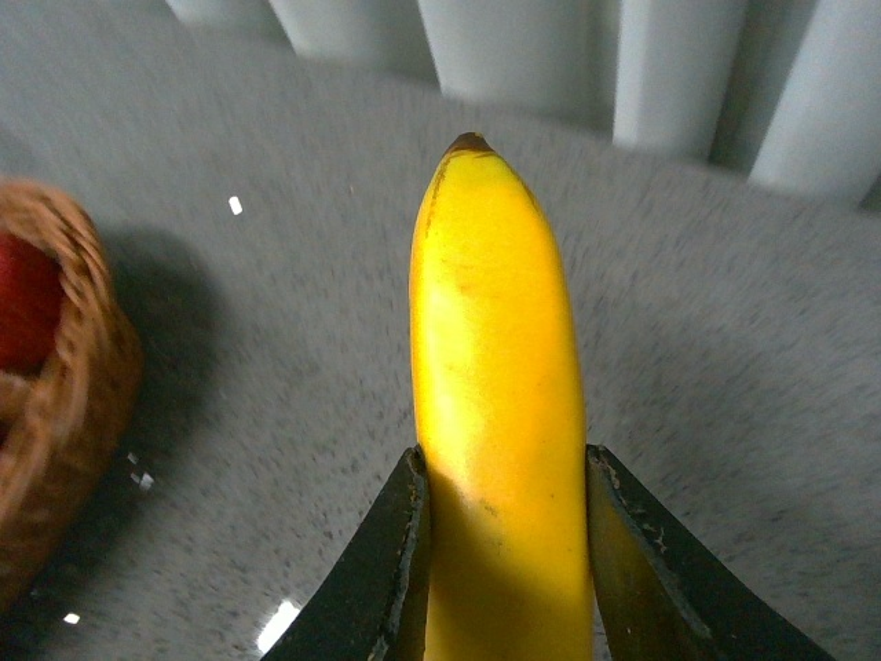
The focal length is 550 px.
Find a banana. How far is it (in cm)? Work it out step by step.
Pixel: (493, 351)
Opposite edges: (415, 401), (581, 394)
Size in pixels = √((581 - 415)² + (401 - 394)²) = 166 px
Real size ≈ 2.9 cm
Distance from the camera = focal length · real size / size in pixels = 550 · 2.9 / 166 = 9.6 cm
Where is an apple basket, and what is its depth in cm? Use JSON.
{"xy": [65, 412], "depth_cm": 22.4}
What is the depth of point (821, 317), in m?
0.23
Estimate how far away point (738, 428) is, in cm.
21.8
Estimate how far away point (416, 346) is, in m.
0.10
